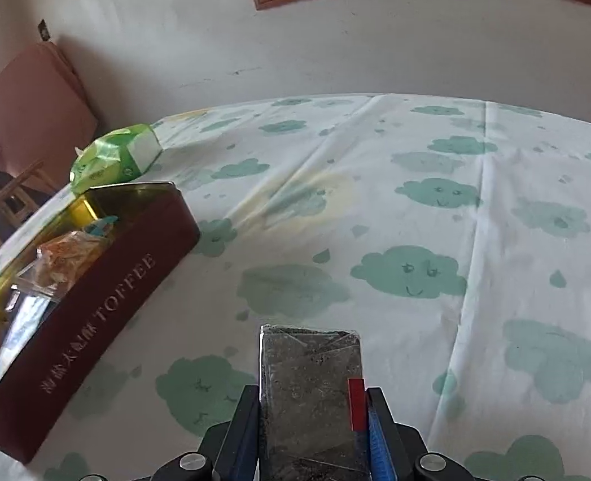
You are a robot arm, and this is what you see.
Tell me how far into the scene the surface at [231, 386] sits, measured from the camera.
16.4 cm, roughly.
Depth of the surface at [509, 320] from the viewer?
About 15.3 cm from the camera.
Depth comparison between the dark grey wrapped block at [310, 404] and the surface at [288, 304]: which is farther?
The surface at [288, 304] is further.
